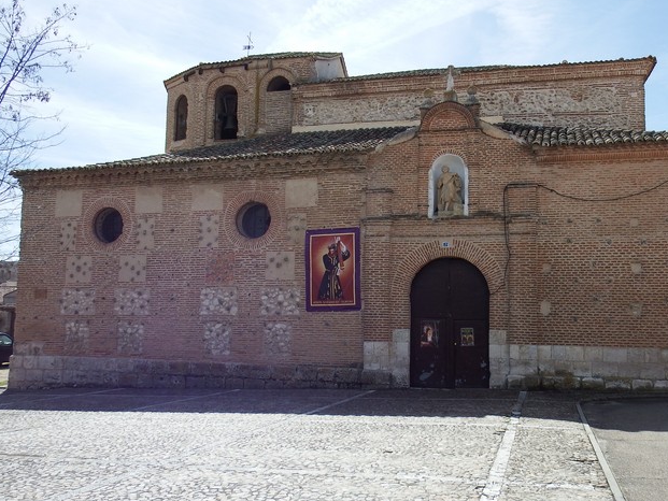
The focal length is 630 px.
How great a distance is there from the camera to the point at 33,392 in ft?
53.2

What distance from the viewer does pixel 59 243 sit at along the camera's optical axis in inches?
685

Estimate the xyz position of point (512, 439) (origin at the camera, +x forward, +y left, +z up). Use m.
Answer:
(8.22, -2.37, -2.51)

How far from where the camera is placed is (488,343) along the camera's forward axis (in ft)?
44.1

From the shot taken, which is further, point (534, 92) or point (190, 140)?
point (190, 140)

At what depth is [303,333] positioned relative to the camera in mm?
14695

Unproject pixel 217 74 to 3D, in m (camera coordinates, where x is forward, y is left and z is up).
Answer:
(21.75, 3.94, 5.99)

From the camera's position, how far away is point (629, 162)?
1294 cm

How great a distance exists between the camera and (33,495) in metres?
6.04

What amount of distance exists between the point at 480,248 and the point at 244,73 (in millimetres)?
11554

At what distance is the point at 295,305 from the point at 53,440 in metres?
6.78

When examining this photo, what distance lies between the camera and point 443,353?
545 inches

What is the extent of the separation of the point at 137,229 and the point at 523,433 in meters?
11.6

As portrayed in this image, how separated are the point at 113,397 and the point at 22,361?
4.67 meters

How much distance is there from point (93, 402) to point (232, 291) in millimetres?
3948

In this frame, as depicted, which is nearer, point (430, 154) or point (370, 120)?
point (430, 154)

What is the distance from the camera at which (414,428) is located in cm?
911

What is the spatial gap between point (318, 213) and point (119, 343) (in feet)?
20.4

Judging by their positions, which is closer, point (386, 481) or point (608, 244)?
point (386, 481)

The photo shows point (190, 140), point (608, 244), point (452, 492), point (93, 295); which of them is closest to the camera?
point (452, 492)

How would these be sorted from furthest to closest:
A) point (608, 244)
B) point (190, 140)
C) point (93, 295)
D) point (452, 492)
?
point (190, 140)
point (93, 295)
point (608, 244)
point (452, 492)

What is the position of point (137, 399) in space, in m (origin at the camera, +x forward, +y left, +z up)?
(13.62, 4.17, -3.16)

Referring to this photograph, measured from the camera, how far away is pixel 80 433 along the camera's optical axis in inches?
369
